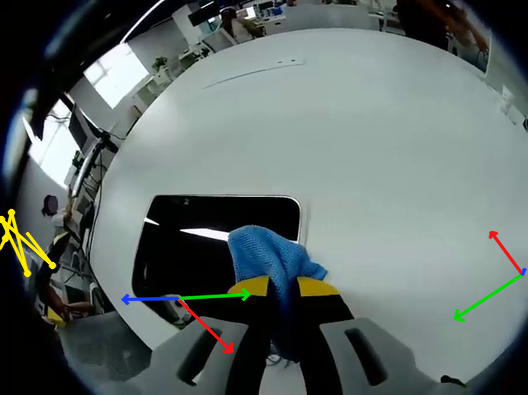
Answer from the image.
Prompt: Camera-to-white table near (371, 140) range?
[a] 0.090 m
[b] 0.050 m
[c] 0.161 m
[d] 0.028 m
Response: c

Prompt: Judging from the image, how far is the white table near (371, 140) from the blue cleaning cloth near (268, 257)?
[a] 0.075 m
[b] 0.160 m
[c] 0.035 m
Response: b

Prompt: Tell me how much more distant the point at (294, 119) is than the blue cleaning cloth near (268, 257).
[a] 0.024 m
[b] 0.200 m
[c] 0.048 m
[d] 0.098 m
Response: d

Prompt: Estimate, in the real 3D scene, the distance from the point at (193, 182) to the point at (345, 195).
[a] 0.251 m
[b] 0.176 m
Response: b

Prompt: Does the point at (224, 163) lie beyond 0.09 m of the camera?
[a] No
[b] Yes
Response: b

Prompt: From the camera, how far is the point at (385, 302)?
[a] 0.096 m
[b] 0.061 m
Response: a

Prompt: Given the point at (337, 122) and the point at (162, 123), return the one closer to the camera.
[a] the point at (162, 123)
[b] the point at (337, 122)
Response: b

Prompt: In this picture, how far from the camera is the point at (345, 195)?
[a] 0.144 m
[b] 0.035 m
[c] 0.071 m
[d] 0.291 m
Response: a

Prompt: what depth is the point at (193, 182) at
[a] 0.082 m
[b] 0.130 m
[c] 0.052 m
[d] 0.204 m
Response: d

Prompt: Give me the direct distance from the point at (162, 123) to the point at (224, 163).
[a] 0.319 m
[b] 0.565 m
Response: a

